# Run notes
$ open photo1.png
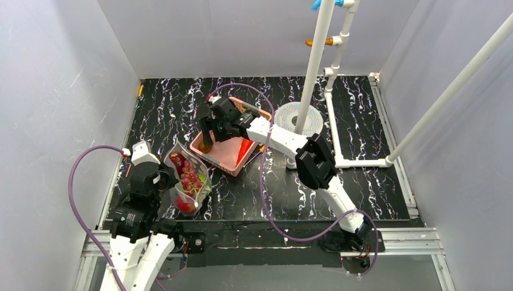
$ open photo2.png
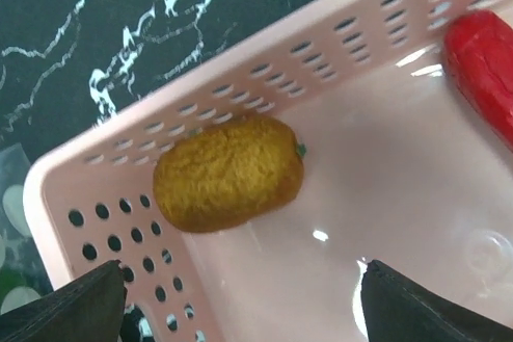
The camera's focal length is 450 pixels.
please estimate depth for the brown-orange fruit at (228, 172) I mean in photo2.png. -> 173 millimeters, roughly.
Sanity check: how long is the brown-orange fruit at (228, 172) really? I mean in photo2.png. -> Roughly 63 millimeters.
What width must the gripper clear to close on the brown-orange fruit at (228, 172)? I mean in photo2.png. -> roughly 40 millimeters
